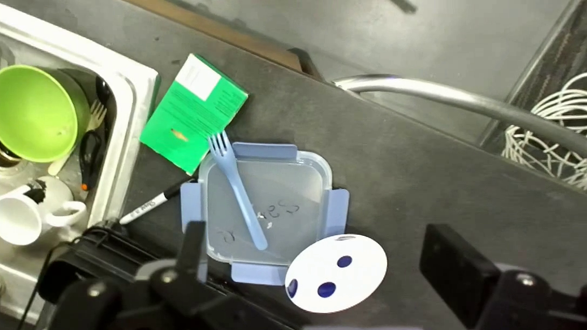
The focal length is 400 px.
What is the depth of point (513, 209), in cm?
48.1
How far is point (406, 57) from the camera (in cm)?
120.0
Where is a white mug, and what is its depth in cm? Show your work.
Location: (22, 217)
Endpoints: (24, 185), (45, 231)
Span in the image = sqrt((45 - 24)^2 + (231 - 185)^2) = 51 px
True span: about 7.7 cm
Distance = focal length * true span / span in the image = 400 * 7.7 / 51 = 60.4 cm
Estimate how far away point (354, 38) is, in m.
1.20
